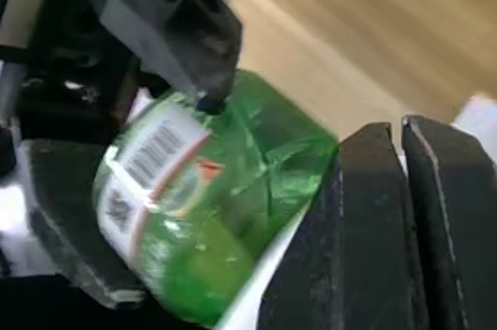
**Question:** From this photo, how wide is the green liquid bottle at 194,190 in millimeters? A rough figure will do.
**Answer:** 41

**Question:** camera to the green liquid bottle at 194,190 distance pls
(Unit: millimeters) A rough figure will do.
**Answer:** 145

